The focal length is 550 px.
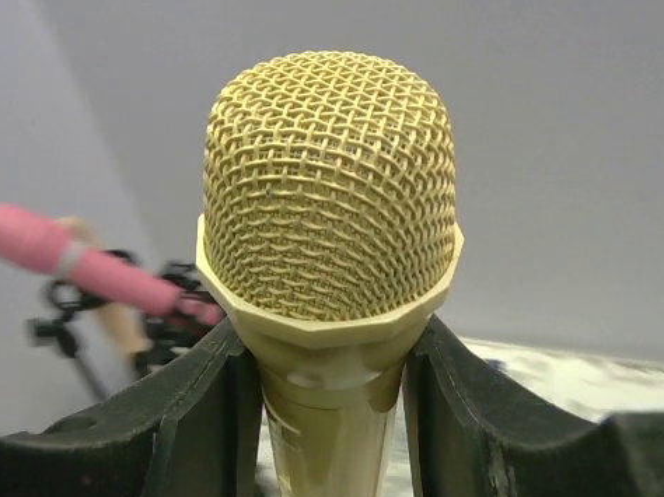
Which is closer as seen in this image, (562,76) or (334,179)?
(334,179)

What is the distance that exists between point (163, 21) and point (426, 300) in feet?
2.425

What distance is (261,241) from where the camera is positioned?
79 mm

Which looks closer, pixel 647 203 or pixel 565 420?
pixel 565 420

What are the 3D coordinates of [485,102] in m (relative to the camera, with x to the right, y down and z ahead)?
(0.174, -0.165, 0.616)

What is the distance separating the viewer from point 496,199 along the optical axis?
67.9cm

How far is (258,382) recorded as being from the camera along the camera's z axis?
0.431ft

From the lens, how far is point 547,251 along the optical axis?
2.273 ft

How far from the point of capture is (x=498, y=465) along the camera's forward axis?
56 mm

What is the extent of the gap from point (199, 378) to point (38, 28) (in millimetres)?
830

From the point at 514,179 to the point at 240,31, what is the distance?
0.384 metres

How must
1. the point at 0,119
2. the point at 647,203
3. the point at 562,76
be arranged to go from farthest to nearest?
1. the point at 0,119
2. the point at 647,203
3. the point at 562,76

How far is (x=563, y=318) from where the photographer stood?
740 mm

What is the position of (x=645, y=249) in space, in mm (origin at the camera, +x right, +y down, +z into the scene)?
(376, 2, 639)

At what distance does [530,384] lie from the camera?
28.63 inches

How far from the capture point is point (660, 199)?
59.8cm

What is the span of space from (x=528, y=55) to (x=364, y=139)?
22.16 inches

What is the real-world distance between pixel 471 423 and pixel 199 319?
418 millimetres

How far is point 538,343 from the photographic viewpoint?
782mm

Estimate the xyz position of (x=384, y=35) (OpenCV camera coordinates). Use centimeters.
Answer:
(6.0, -24.0, 61.8)

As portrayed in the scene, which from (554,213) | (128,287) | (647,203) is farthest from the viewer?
(554,213)

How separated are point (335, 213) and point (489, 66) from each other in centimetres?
57.6

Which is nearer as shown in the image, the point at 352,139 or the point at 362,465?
the point at 352,139
